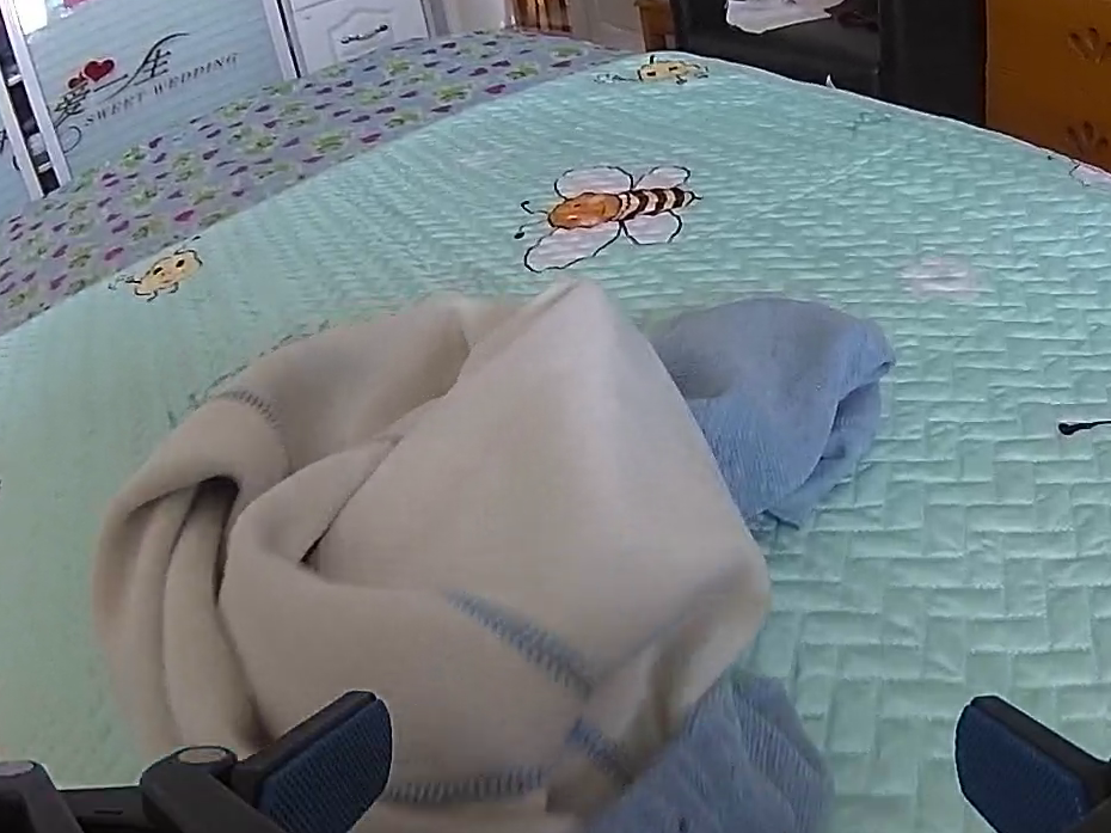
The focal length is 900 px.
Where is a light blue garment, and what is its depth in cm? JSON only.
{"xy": [780, 389], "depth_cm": 33.0}
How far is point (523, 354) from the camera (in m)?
0.238
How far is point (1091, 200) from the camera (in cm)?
50.3
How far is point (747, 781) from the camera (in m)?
0.191
